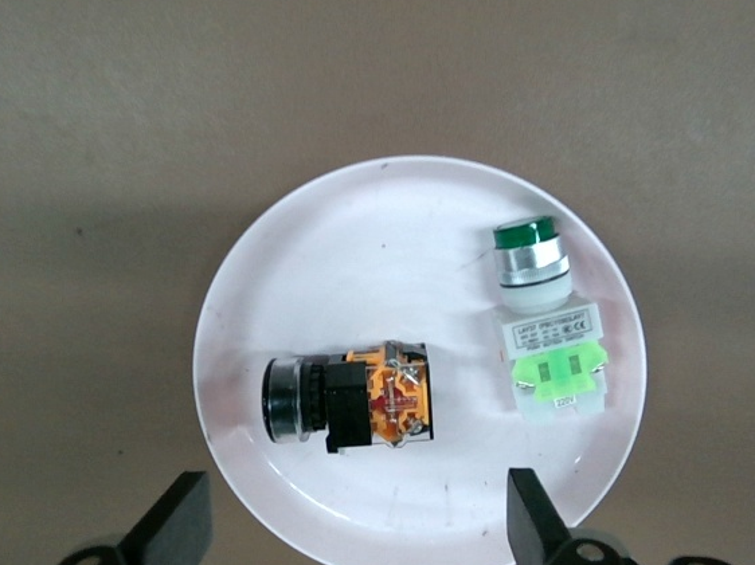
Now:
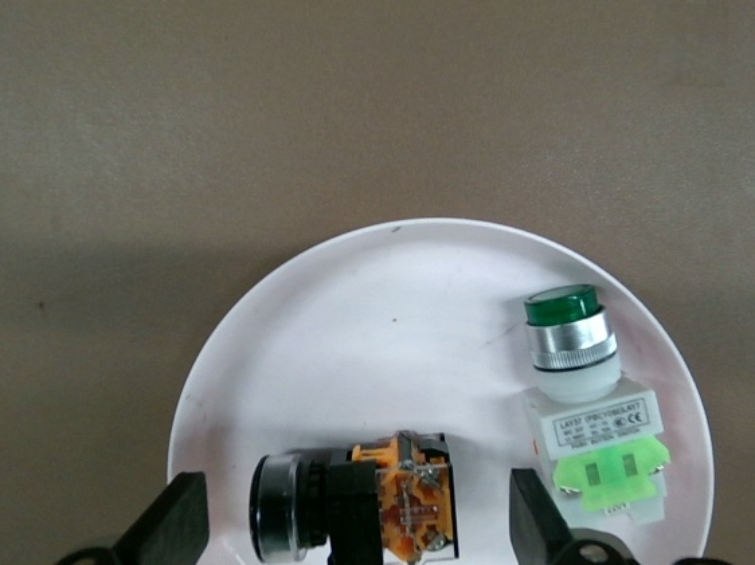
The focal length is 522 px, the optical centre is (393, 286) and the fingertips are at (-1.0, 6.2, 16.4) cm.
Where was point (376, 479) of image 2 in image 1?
[366, 375]
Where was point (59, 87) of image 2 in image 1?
[88, 37]
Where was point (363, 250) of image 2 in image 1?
[356, 185]
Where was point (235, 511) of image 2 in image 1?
[250, 407]
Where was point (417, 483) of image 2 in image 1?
[400, 378]
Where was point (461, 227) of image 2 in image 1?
[440, 165]
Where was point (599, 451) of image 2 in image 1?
[550, 353]
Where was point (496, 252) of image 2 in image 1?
[471, 188]
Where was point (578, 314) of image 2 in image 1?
[535, 238]
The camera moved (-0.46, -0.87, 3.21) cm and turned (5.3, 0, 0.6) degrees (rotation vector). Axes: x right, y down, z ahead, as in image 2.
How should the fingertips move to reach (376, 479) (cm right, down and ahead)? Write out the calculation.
Match in image 1: (366, 375)
Lens distortion: small
Without the rotation = (366, 375) rotated by (-5.3, 0, -0.6) degrees = (367, 426)
Disparity in y = 426 - 479 = -53 px
Pixels from centre = 426 - 286 = 140 px
Depth = (focal length * move down - pixels from centre * move ahead) / disparity = (522 * (-0.87) - 140 * 3.21) / (-53) = (-454.14 - 449.4) / (-53) = -903.54 / (-53) = 17.0 cm
Right of the camera = (x - centre x) * depth / focal length = (376 - 393) * 17.0 / 522 = -0.6 cm
Down from the camera = (y - centre y) * depth / focal length = (479 - 286) * 17.0 / 522 = 6.3 cm
Offset = (right, down, depth) - fingertips = (-0.6, 6.3, 17.0) - (-1.0, 6.2, 16.4) = (0.4, 0.1, 0.6) cm
Would closing now pinch that exact spot? maybe
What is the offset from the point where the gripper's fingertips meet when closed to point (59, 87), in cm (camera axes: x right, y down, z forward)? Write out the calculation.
Match in image 1: (88, 37)
Lens distortion: small
Without the rotation = (88, 37) rotated by (-5.3, 0, -0.6) degrees = (97, 97)
Disparity in x = 97 - 59 = 38 px
Pixels from centre = 97 - 393 = -296 px
Depth = (focal length * move right - pixels from centre * move ahead) / disparity = (522 * (-0.46) - (-296) * 3.21) / 38 = (-240.12 - (-950.16)) / 38 = 710.04 / 38 = 18.7 cm
Right of the camera ≈ -12.1 cm
Down from the camera ≈ -7.2 cm
Offset = (right, down, depth) - fingertips = (-12.1, -7.2, 18.7) - (-1.0, 6.2, 16.4) = (-11.1, -13.4, 2.3) cm
Would closing now pinch that exact spot? no
